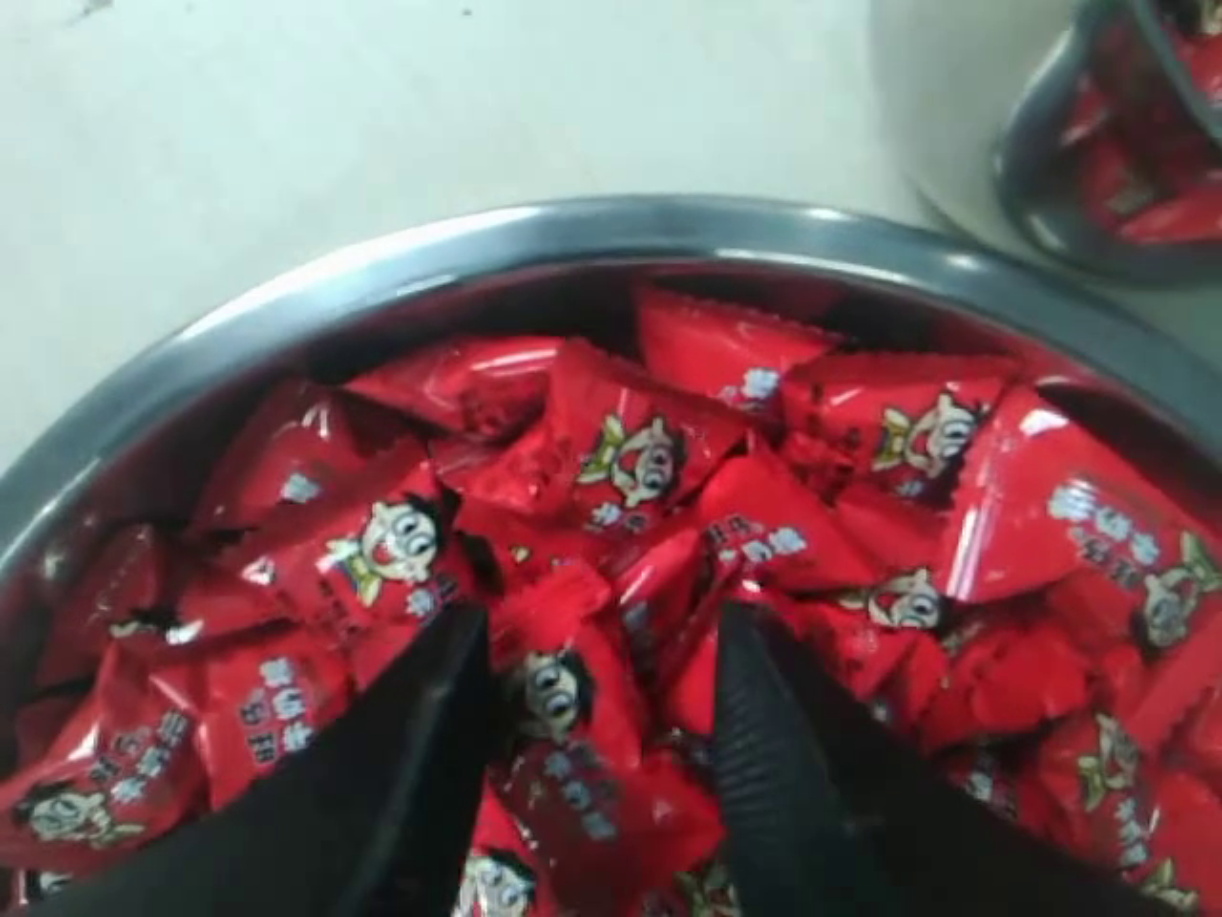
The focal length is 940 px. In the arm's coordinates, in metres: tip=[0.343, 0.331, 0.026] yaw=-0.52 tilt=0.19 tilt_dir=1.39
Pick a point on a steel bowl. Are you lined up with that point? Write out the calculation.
Steel bowl: pixel (289, 295)
Going straight down, the gripper lands at: (602, 666)
Error right in the picture: about -0.039 m
Error up in the picture: about 0.047 m
Picture right, in the arm's axes = (cos(yaw), sin(yaw)) = (cos(-0.52), sin(-0.52)) = (0.868, -0.497)
Picture up, in the arm's axes = (-sin(yaw), cos(yaw)) = (0.497, 0.868)
Move = error right * picture right + error up * picture up = -0.039 * (0.868, -0.497) + 0.047 * (0.497, 0.868) = (-0.010, 0.060) m
New position = tip + move = (0.343, 0.331) + (-0.010, 0.060) = (0.333, 0.391) m
Length of the move = sqrt((-0.010)^2 + 0.060^2) = 0.061 m
Lined up (within 0.02 m)? 0.061 >= 0.02, so no
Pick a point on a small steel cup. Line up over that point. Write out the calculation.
Small steel cup: pixel (1041, 144)
Going straight down, the gripper lands at: (602, 666)
Error right in the picture: about 0.046 m
Error up in the picture: about 0.064 m
Picture right, in the arm's axes = (cos(yaw), sin(yaw)) = (cos(-0.52), sin(-0.52)) = (0.868, -0.497)
Picture up, in the arm's axes = (-sin(yaw), cos(yaw)) = (0.497, 0.868)
Move = error right * picture right + error up * picture up = 0.046 * (0.868, -0.497) + 0.064 * (0.497, 0.868) = (0.072, 0.033) m
New position = tip + move = (0.343, 0.331) + (0.072, 0.033) = (0.415, 0.364) m
Length of the move = sqrt(0.072^2 + 0.033^2) = 0.079 m
Already lined up (within 0.02 m)? 0.079 >= 0.02, so no
